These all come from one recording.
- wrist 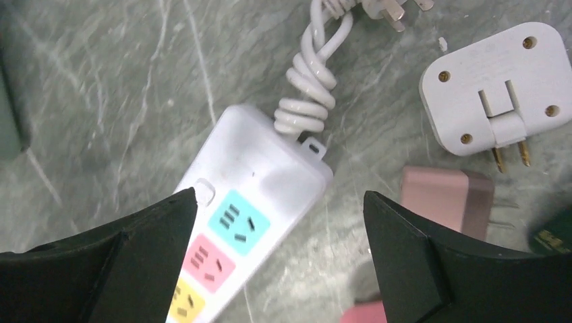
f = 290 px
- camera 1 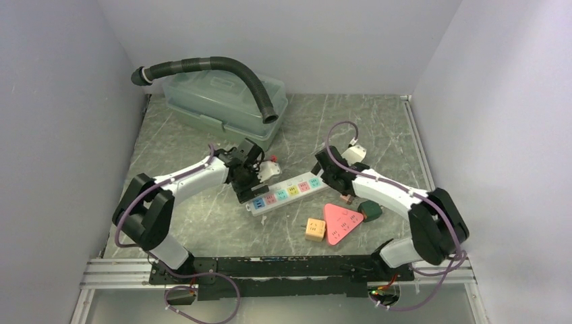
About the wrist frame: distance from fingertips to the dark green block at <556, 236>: 14.7 cm
